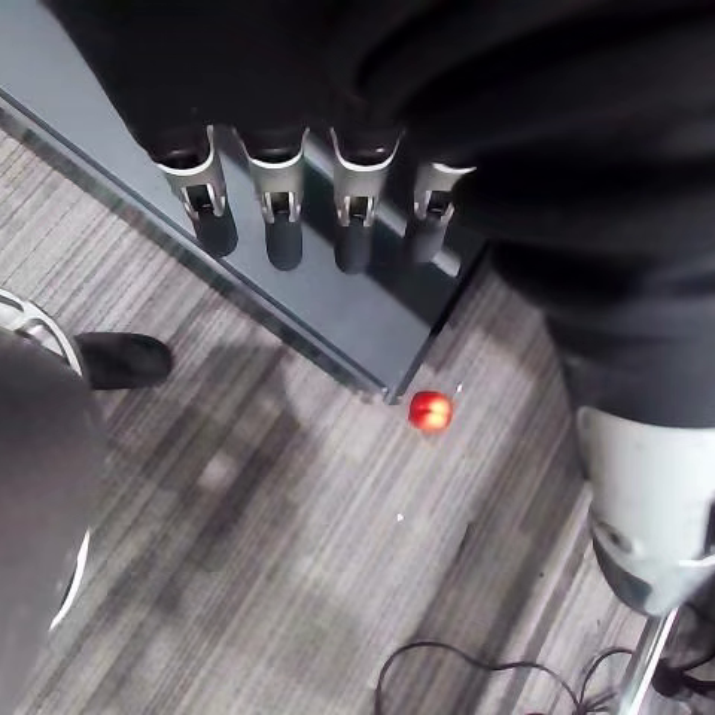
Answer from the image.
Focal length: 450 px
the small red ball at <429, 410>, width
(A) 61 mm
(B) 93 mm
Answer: A
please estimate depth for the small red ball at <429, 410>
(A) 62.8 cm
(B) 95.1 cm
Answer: A
